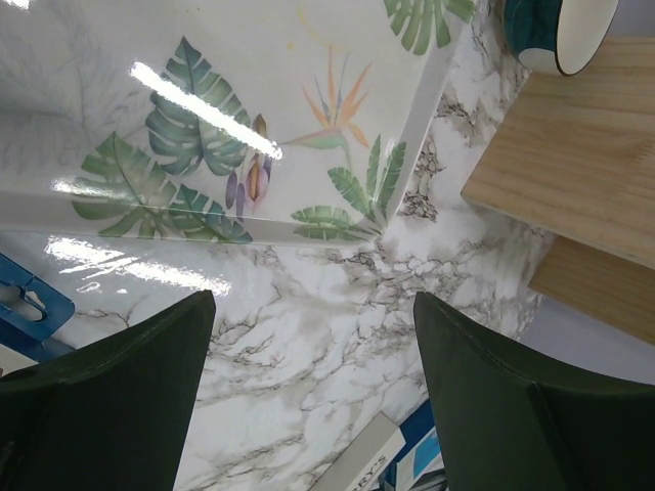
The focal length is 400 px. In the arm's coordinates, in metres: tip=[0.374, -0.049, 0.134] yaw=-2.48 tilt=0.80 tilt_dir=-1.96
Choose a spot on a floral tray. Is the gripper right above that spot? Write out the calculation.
Floral tray: pixel (239, 122)
Where the gripper would land: (187, 214)
Offset right in the image ≈ 0.038 m
Offset up in the image ≈ 0.044 m
Image right, in the arm's axes = (cos(yaw), sin(yaw)) = (cos(-2.48), sin(-2.48)) = (-0.789, -0.614)
Image up, in the arm's axes = (-sin(yaw), cos(yaw)) = (0.614, -0.789)
Move = offset right * image right + offset up * image up = 0.038 * (-0.789, -0.614) + 0.044 * (0.614, -0.789) = (-0.003, -0.058) m
New position = tip + move = (0.374, -0.049) + (-0.003, -0.058) = (0.371, -0.107) m
Distance to move = sqrt((-0.003)^2 + (-0.058)^2) = 0.058 m
Lined up (within 0.02 m)? 0.058 >= 0.02, so no
